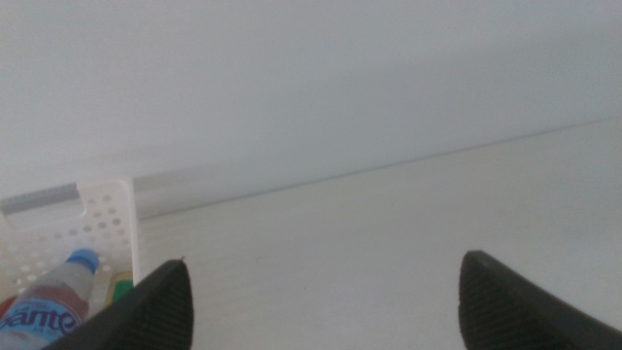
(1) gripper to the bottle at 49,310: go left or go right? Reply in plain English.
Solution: In the photo, the bottle at 49,310 is found to the left of the gripper.
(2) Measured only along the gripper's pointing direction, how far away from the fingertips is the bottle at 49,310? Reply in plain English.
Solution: The gripper's remaining advance to be level with the bottle at 49,310 is 21.8 centimeters.
